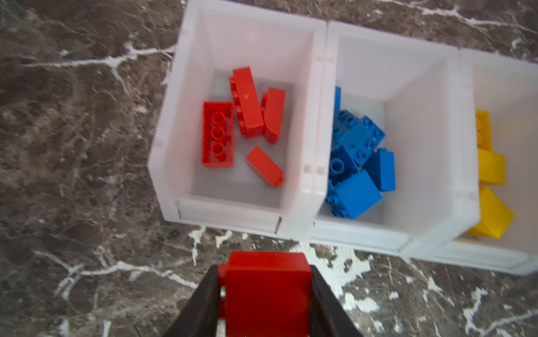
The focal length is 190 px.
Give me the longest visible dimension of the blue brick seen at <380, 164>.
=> I'd say 41mm.
